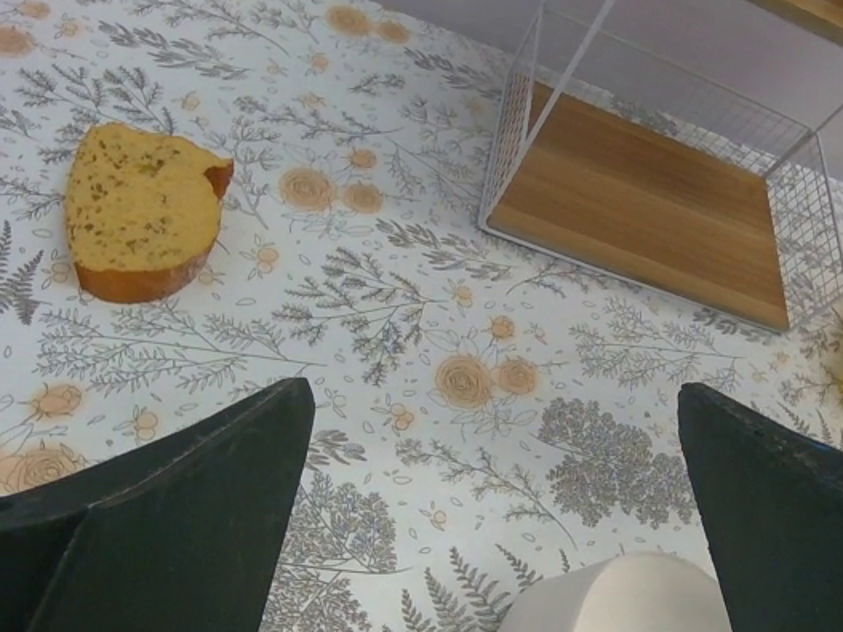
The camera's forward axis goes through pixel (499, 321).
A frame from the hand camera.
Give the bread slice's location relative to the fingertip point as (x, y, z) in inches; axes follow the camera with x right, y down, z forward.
(-8.5, -3.9, 9.2)
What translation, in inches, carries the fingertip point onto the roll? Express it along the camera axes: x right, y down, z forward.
(2.4, 4.8, 5.3)
